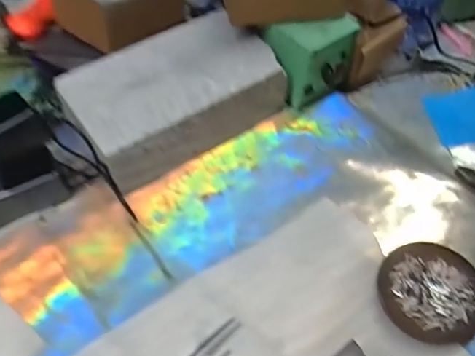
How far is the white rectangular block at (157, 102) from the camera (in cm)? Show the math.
Opposite edges: (90, 139), (268, 46)
Real size ≈ 25.6 cm
Apparent size = √((268 - 90)² + (139 - 46)²) = 201 px
Focal length ≈ 460 px
Distance = focal length × real size / apparent size = 460 × 25.6 / 201 = 58.6 cm
